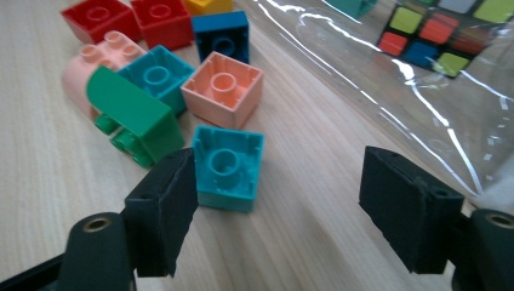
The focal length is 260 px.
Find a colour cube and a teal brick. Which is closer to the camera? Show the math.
Colour cube: pixel (438, 36), depth: about 15.7 cm
Teal brick: pixel (227, 165), depth: about 12.3 cm
Comparison: 12.3 < 15.7
Closer: teal brick
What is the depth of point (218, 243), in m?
0.120
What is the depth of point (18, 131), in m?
0.147
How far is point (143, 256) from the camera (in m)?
0.066
